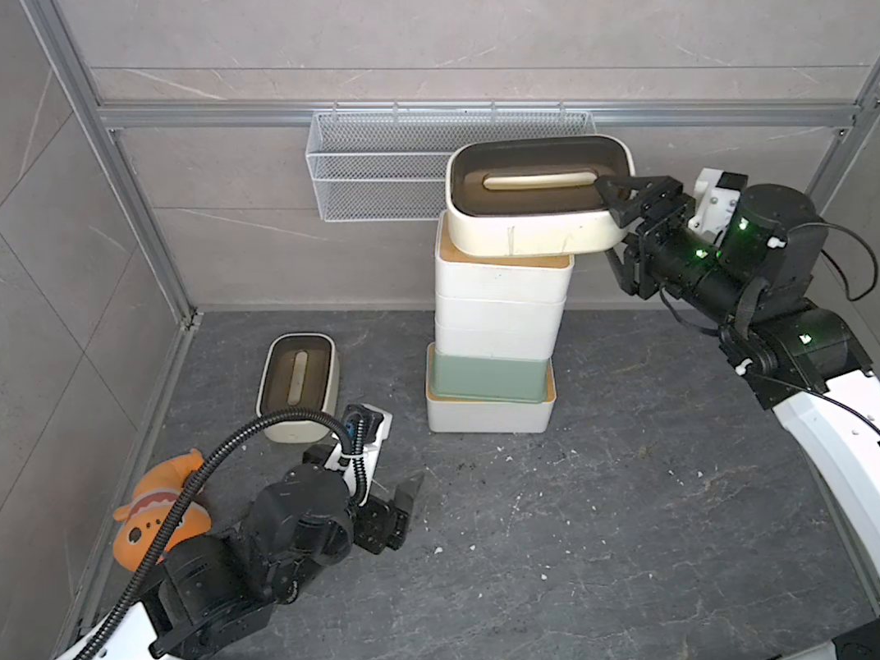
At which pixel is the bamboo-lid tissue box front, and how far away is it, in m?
(525, 328), 0.840 m
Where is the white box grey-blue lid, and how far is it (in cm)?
(463, 327), 84.8 cm
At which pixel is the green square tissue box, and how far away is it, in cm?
(521, 379), 92.7 cm
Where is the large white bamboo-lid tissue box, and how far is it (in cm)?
(445, 413), 99.6 cm
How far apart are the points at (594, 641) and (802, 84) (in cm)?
88.7
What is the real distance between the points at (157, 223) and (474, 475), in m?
0.740
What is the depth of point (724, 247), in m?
0.510
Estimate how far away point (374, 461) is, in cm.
57.4
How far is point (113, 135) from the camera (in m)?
0.952
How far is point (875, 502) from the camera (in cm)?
43.3
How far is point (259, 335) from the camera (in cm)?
119.1
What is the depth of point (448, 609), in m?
0.857
